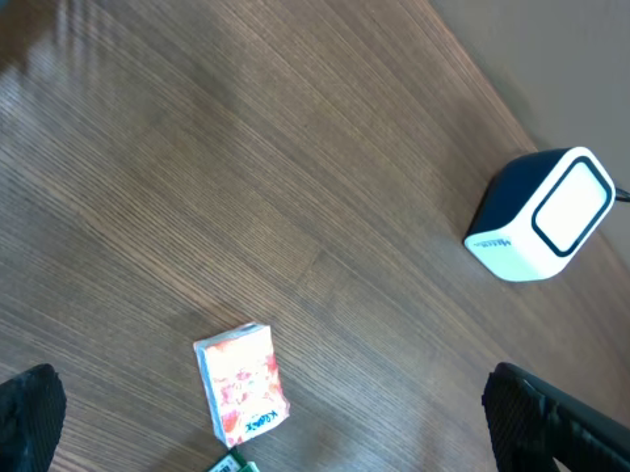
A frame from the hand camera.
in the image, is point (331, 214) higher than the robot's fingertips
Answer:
yes
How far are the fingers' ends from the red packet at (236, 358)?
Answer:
20.5 cm
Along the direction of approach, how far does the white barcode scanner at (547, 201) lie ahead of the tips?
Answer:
29.7 cm
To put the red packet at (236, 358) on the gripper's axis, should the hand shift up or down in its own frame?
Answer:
down
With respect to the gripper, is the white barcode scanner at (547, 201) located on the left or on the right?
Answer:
right
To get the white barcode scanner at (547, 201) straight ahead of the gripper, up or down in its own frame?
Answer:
down
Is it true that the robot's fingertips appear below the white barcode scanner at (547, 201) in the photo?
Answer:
yes
